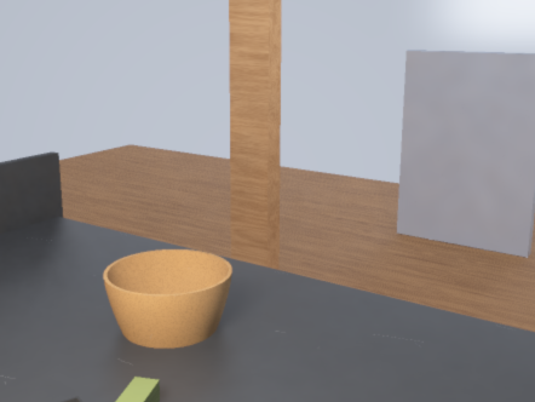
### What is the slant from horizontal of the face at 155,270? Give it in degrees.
78

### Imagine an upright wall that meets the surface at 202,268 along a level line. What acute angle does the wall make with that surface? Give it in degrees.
11

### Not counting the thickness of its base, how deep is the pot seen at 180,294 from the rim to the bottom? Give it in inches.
2.9

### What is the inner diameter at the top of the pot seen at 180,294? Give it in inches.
6.0

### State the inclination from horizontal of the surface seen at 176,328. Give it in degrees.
74

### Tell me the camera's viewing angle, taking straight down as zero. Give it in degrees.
75

